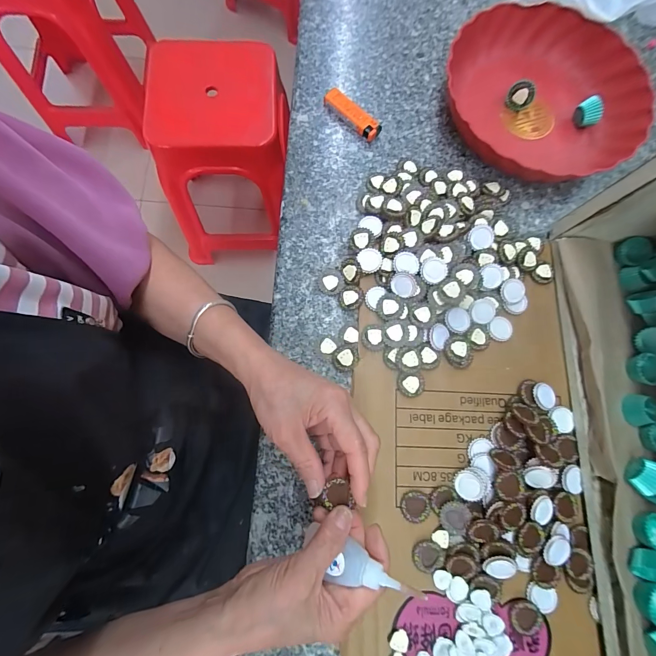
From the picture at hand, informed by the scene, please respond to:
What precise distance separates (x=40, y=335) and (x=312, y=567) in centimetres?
22.3

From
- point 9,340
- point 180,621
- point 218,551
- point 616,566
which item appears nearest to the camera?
point 9,340

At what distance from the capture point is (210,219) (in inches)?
48.04

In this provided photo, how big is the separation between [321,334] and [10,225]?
25.4cm

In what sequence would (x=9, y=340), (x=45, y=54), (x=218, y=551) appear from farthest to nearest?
(x=45, y=54) → (x=218, y=551) → (x=9, y=340)

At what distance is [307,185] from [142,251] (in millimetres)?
205

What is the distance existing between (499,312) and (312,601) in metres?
0.314

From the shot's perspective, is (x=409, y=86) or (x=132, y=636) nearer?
(x=132, y=636)

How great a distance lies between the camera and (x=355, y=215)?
1.307 ft

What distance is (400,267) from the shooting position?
0.352m

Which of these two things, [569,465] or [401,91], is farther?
[401,91]

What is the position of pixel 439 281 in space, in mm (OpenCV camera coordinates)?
(116, -48, 351)

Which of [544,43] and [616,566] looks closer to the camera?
[616,566]

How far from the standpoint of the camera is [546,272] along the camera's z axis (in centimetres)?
37.9

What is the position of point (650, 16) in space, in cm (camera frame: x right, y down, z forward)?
(45.7, -44.2, 47.6)

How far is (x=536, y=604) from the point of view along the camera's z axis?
0.307 metres

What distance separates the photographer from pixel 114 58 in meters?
1.002

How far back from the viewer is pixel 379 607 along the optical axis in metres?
0.302

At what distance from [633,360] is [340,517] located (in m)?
0.345

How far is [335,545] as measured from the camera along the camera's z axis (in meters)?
0.241

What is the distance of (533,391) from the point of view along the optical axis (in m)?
0.345

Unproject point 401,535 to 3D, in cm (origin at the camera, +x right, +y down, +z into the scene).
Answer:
(7.0, 19.7, 31.9)

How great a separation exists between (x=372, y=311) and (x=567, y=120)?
38.5cm
